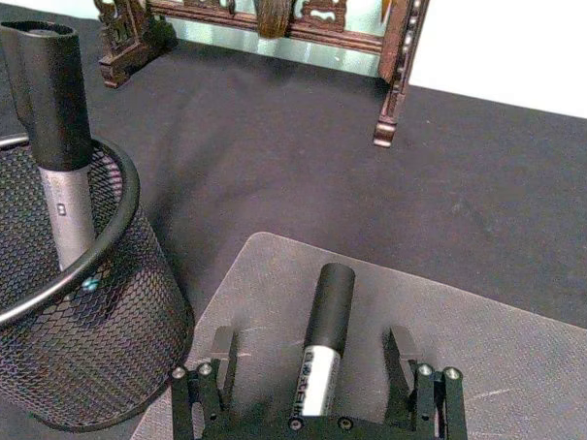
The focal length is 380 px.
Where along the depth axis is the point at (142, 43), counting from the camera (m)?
0.364 meters

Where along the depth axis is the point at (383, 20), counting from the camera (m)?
0.271 meters

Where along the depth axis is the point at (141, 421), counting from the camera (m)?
0.169 meters

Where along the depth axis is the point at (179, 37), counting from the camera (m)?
0.414 meters

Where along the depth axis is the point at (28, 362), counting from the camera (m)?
0.119 meters

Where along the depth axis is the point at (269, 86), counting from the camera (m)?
0.355 meters

